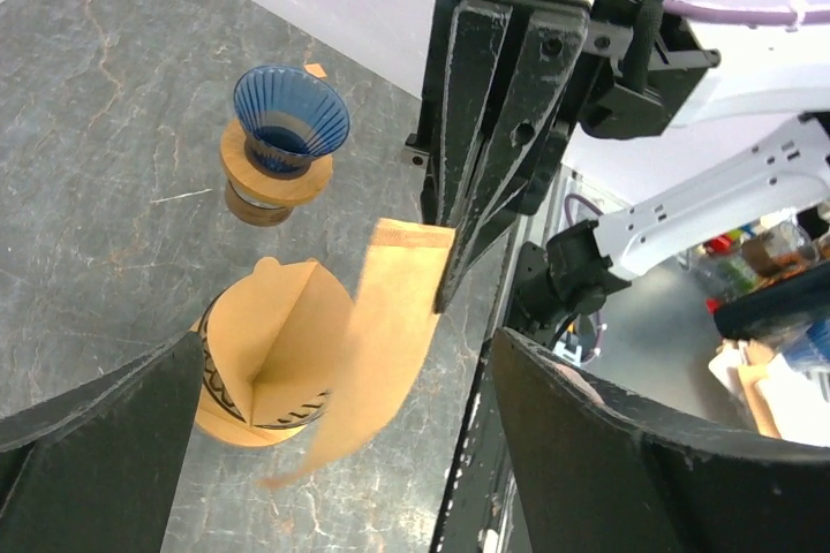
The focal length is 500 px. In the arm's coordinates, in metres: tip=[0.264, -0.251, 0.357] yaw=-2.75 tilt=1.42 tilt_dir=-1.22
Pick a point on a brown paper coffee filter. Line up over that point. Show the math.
Brown paper coffee filter: at (392, 319)
Going straight down, the gripper lands at: (226, 490)
Offset right in the image ≈ 0.026 m
Offset up in the image ≈ 0.022 m
Image right, in the arm's axes = (cos(yaw), sin(yaw)) = (cos(-2.75), sin(-2.75)) = (-0.924, -0.382)
Image up, in the arm's axes = (-sin(yaw), cos(yaw)) = (0.382, -0.924)
Move = offset right * image right + offset up * image up = 0.026 * (-0.924, -0.382) + 0.022 * (0.382, -0.924) = (-0.016, -0.030) m
Goal = tip + move = (0.264, -0.251) + (-0.016, -0.030) = (0.248, -0.281) m
Length of the move = sqrt((-0.016)^2 + (-0.030)^2) = 0.034 m
Lined up before moving (within 0.02 m)? 0.034 >= 0.02, so no
